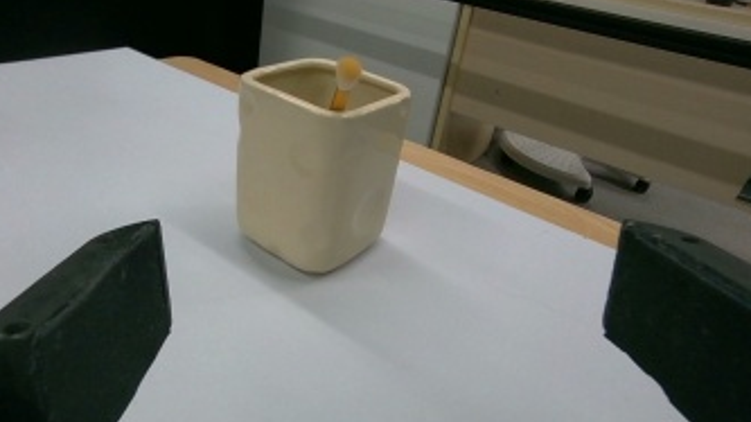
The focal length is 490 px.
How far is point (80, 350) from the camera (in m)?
0.07
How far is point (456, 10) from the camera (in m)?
1.37
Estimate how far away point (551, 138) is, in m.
1.38
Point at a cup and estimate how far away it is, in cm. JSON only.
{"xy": [319, 165], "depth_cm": 25.3}
